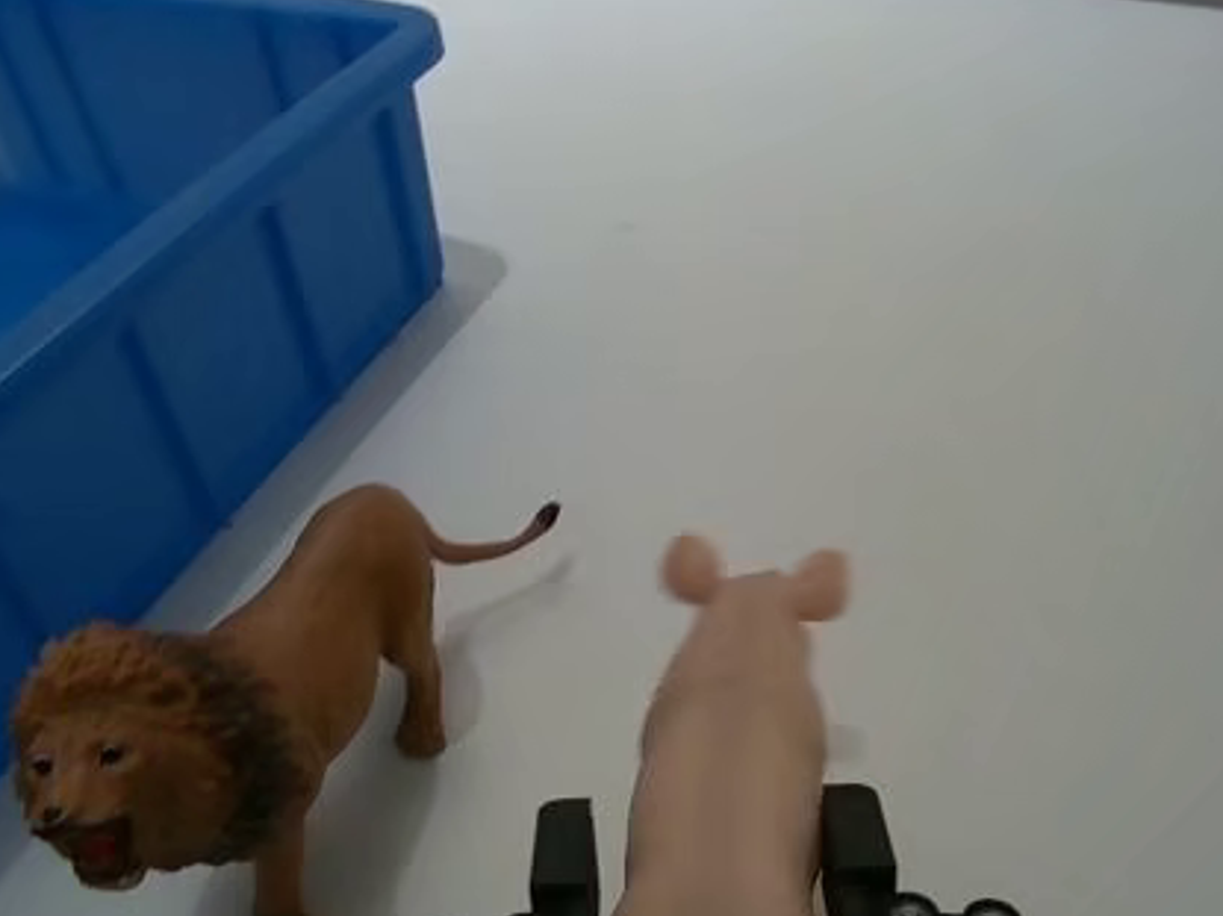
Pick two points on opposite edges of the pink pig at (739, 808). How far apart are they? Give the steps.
True span ≈ 2.6 cm
Edges: (633, 804), (818, 812)
Apparent span = sqrt((818 - 633)^2 + (812 - 804)^2) = 185 px
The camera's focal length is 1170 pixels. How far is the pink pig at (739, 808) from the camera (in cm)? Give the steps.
Distance from the camera = focal length * true span / apparent span = 1170 * 2.6 / 185 = 16.4 cm
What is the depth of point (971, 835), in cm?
20.8
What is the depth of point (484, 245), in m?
0.343
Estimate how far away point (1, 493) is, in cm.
19.8
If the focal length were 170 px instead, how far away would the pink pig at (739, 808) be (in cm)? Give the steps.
Distance from the camera = focal length * true span / apparent span = 170 * 2.6 / 185 = 2.4 cm
